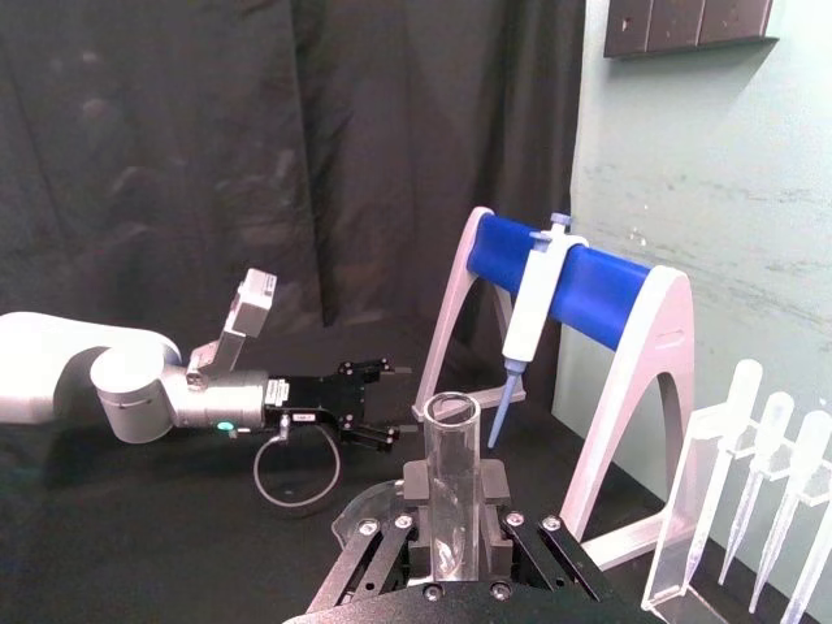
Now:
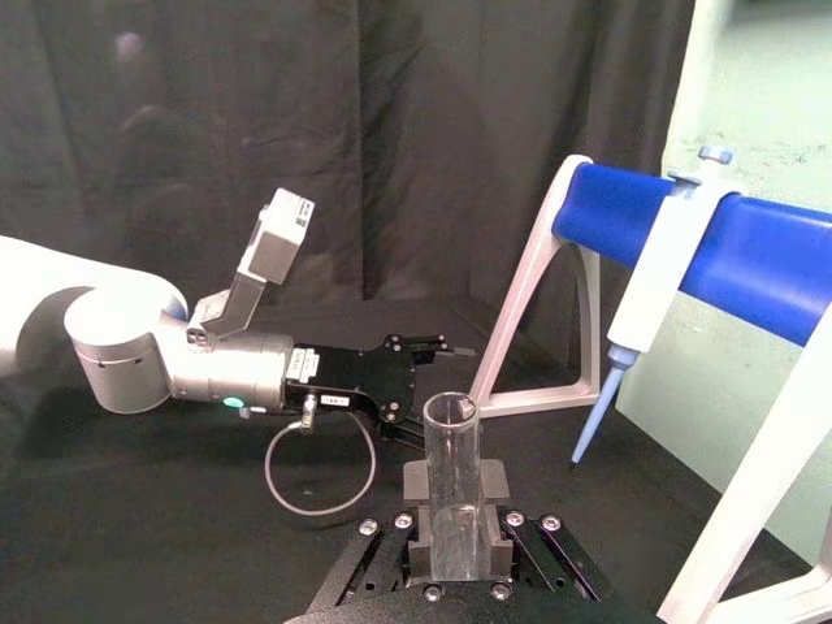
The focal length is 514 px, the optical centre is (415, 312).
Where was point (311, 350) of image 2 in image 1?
[282, 380]
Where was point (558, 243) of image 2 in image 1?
[473, 276]
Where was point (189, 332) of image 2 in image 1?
[188, 376]
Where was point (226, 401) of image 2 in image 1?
[220, 425]
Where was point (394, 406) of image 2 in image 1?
[349, 417]
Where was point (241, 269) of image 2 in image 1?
[226, 329]
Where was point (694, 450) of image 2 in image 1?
hidden
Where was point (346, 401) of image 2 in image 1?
[312, 417]
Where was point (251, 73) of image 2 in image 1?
[211, 143]
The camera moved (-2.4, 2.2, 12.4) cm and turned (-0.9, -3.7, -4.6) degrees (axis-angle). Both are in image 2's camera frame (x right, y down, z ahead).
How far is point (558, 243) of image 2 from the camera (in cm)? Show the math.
In image 1: (473, 276)
Lens distortion: small
Without the rotation = (473, 276) rotated by (0.9, 3.7, 4.6) degrees = (510, 274)
Shift in x = 510 - 558 = -48 px
Pixels from centre = 510 - 415 = 95 px
Depth = (focal length × move right - pixels from centre × move ahead) / shift = (514 × (-2.4) - 95 × 12.4) / (-48) = (-1233.6 - 1178) / (-48) = -2411.6 / (-48) = 50.2 cm
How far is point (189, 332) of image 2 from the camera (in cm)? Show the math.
In image 1: (188, 376)
Lens distortion: small
Without the rotation = (188, 376) rotated by (0.9, 3.7, 4.6) degrees = (223, 350)
Shift in x = 223 - 189 = 34 px
Pixels from centre = 223 - 415 = -192 px
Depth = (focal length × move right - pixels from centre × move ahead) / shift = (514 × (-2.4) - (-192) × 12.4) / 34 = (-1233.6 - (-2380.8)) / 34 = 1147.2 / 34 = 33.7 cm
